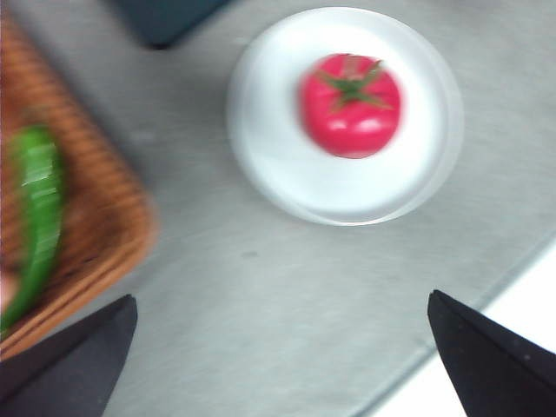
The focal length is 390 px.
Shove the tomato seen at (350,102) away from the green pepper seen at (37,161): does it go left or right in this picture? right
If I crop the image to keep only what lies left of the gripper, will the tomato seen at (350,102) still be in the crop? no
